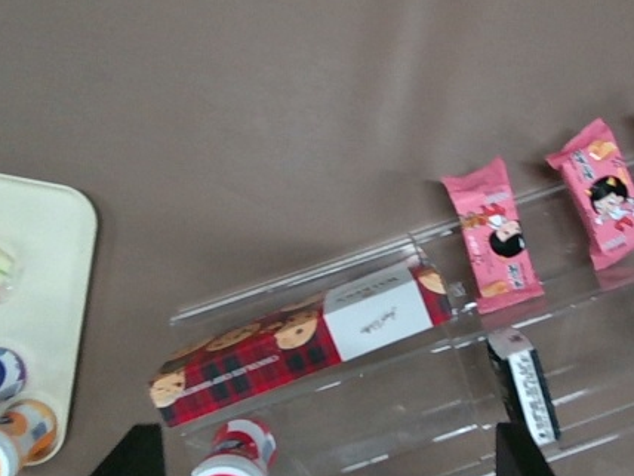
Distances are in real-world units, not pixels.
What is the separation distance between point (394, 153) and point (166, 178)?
8.41 inches

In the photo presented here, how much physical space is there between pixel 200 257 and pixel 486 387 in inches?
11.78

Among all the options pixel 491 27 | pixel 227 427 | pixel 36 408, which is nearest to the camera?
pixel 227 427

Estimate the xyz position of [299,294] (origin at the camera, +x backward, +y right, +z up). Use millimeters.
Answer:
(-538, -15, -52)

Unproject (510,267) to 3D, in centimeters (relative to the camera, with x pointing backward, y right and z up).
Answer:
(-47.0, 16.3, -2.5)

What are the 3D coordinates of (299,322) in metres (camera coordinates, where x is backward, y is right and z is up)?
(-0.441, -0.012, -0.064)

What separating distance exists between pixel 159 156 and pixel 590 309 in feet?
1.43

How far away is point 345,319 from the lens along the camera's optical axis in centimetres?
43.3

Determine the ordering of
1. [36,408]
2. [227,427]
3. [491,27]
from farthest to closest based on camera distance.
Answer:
[36,408]
[491,27]
[227,427]

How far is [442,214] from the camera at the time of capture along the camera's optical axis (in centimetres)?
53.3

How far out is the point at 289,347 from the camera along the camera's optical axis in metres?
0.44

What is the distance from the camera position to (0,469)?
0.49m

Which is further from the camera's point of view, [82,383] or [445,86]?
[82,383]

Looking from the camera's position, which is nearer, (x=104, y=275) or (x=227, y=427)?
(x=227, y=427)

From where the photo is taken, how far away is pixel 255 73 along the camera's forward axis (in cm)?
53.2

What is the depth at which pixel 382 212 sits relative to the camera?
1.759 ft

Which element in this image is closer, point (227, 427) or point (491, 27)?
point (227, 427)

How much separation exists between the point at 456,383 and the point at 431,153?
8.70 inches

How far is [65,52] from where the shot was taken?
1.771 ft

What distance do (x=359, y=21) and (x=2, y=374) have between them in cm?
45.3

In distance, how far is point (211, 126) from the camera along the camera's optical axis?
1.767 ft

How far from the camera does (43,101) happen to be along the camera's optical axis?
545 millimetres

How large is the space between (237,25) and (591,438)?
52.5cm
